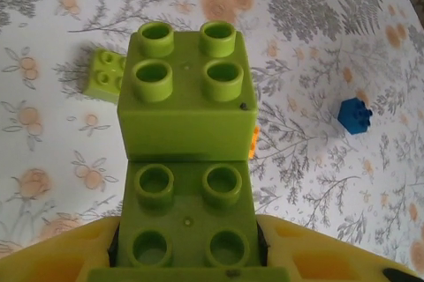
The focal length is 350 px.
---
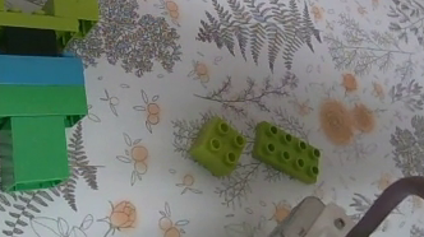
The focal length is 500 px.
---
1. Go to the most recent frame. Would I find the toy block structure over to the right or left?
Right.
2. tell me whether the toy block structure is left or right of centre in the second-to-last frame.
Left.
